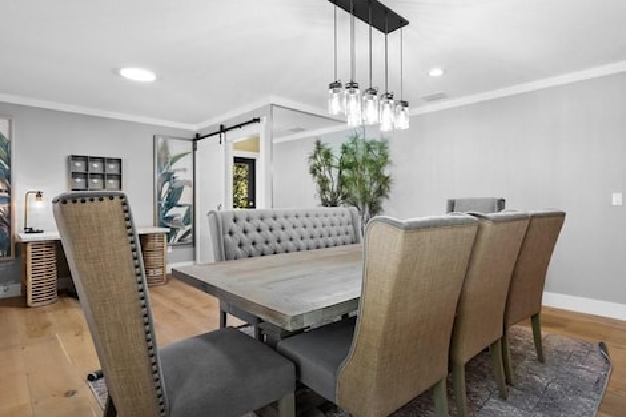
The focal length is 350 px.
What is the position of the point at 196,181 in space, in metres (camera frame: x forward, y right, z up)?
(5.33, -1.75, 0.41)

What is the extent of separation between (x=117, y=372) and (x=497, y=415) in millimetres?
1706

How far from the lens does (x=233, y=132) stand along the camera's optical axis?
4.54m

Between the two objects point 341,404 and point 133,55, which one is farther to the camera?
point 133,55

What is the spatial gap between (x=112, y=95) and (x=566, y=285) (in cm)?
517

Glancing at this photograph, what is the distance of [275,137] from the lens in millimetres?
4064

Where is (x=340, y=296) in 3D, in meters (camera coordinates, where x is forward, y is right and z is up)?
(1.31, 0.10, -0.33)

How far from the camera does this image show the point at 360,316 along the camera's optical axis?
43.9 inches

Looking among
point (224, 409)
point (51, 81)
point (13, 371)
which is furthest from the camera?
point (51, 81)

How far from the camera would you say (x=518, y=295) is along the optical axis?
1978mm

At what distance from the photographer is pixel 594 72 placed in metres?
3.13

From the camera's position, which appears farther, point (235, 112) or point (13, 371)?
point (235, 112)

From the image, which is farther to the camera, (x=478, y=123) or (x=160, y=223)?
(x=160, y=223)

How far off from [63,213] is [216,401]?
716 millimetres

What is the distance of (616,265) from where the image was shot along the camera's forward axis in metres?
3.08

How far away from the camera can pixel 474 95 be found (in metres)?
3.90

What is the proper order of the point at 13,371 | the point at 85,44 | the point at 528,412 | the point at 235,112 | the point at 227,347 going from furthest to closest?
the point at 235,112 → the point at 85,44 → the point at 13,371 → the point at 528,412 → the point at 227,347

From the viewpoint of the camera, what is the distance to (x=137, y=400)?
0.99 m

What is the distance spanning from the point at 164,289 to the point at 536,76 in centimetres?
462

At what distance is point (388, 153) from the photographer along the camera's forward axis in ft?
15.5

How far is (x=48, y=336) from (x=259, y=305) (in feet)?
8.35

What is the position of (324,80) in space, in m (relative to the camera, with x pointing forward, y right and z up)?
(3.48, 0.12, 1.29)

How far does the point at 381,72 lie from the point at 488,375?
2566 mm
